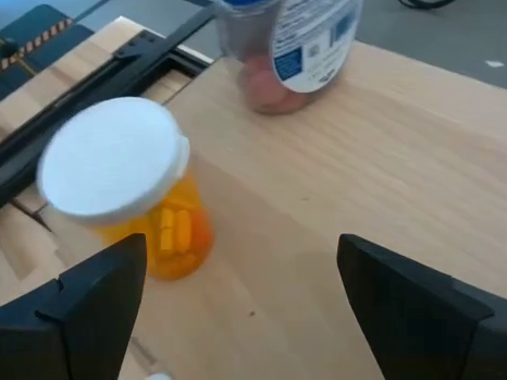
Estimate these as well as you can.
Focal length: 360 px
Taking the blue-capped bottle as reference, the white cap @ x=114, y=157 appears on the left side in the photo.
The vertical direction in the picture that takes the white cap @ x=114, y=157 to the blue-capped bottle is up.
